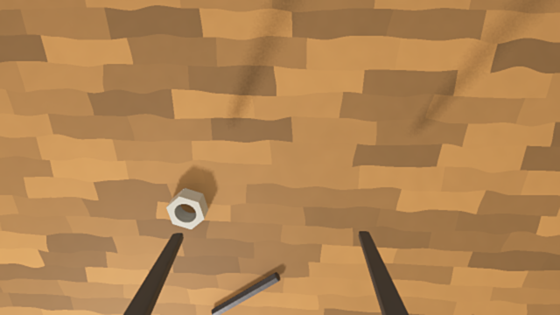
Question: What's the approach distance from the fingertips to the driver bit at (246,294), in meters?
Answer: 0.029 meters

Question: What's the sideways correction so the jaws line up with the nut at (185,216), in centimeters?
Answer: 5.1 centimeters left

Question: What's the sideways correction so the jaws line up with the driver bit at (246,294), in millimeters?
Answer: 17 millimeters left

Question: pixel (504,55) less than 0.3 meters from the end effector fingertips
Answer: yes

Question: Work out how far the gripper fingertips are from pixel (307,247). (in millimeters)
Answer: 50 millimeters

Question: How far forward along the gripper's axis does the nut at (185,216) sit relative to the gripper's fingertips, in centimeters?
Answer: 3.1 centimeters

